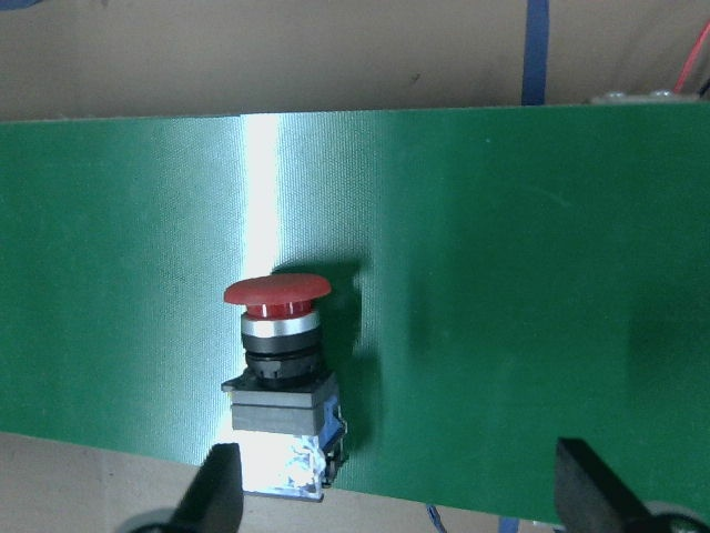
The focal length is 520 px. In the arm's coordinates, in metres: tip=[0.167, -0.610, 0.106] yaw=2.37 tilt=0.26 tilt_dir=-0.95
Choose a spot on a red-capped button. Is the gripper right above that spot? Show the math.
Red-capped button: pixel (274, 297)
Going straight down, the gripper lands at: (417, 404)
Offset right in the picture ≈ -0.042 m
Offset up in the picture ≈ 0.047 m
Picture right, in the arm's axes = (cos(yaw), sin(yaw)) = (cos(2.37), sin(2.37)) = (-0.717, 0.697)
Picture up, in the arm's axes = (-sin(yaw), cos(yaw)) = (-0.697, -0.717)
Move = offset right * picture right + offset up * picture up = -0.042 * (-0.717, 0.697) + 0.047 * (-0.697, -0.717) = (-0.003, -0.063) m
Target = tip + move = (0.167, -0.610) + (-0.003, -0.063) = (0.164, -0.673) m
Distance to move = sqrt((-0.003)^2 + (-0.063)^2) = 0.063 m
Lined up (within 0.02 m)? 0.063 >= 0.02, so no
